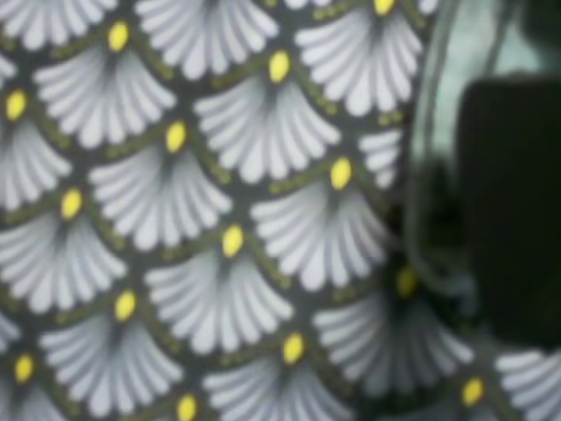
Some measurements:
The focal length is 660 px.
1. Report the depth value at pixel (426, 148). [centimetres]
Roughly 14.3 cm from the viewpoint.
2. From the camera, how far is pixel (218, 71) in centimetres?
Depth: 14.4 cm.
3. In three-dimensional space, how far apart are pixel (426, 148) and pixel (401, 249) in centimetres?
Looks like 2.2 cm.
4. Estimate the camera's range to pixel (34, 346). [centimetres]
It's roughly 14.9 cm from the lens.
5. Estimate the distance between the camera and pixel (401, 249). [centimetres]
Roughly 14.7 cm.
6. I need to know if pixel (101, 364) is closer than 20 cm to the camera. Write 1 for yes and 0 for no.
1
